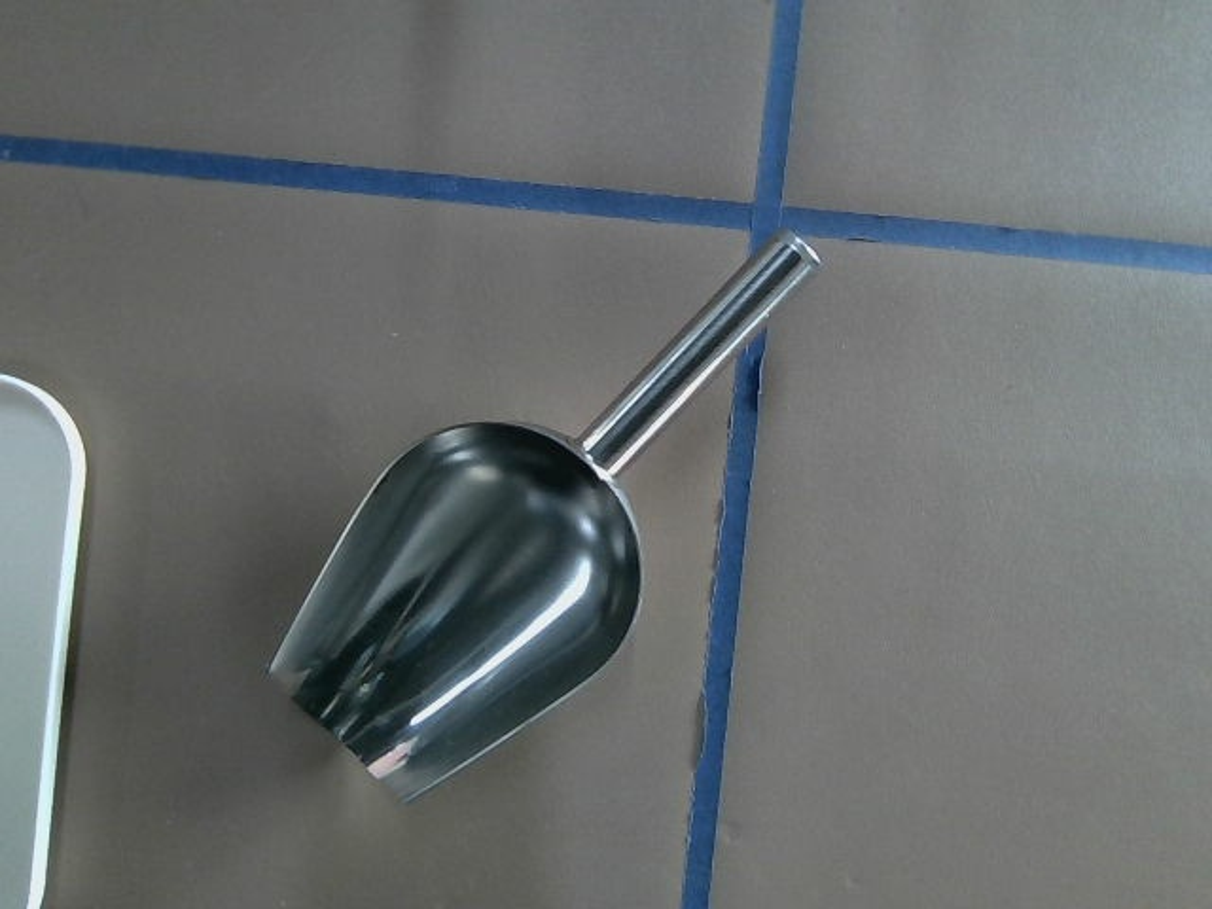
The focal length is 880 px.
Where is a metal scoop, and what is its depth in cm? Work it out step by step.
Position in the image: (478, 588)
Edge pixels: (332, 729), (811, 250)
Apparent size = sqrt((811 - 332)^2 + (729 - 250)^2) = 677 px
True size ≈ 23.4 cm
Depth = focal length * true size / apparent size = 880 * 23.4 / 677 = 30.4 cm
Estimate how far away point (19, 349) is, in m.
0.331
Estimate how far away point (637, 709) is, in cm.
32.6
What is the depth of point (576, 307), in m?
0.326
